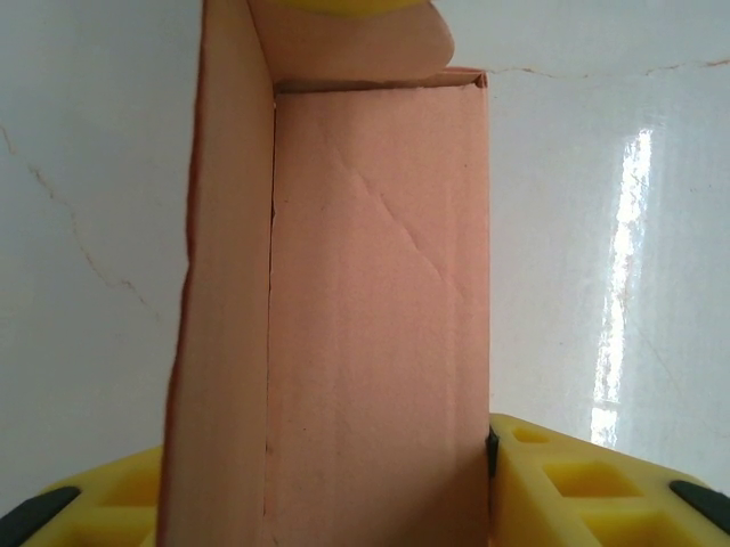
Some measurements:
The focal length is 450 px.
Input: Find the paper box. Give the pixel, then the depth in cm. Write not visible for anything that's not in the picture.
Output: [376, 319], 7.9 centimetres
